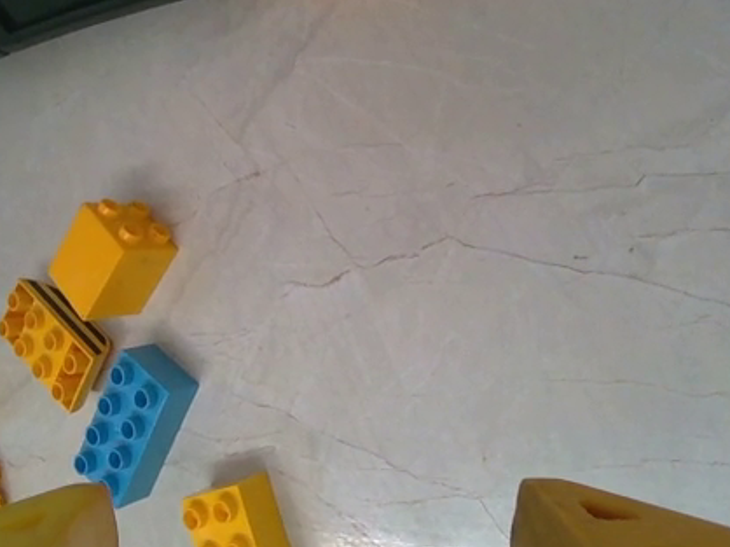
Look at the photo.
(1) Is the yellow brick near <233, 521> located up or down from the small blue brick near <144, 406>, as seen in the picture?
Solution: down
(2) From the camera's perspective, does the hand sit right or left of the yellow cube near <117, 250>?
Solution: right
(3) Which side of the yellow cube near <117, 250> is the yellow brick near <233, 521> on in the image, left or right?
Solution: right
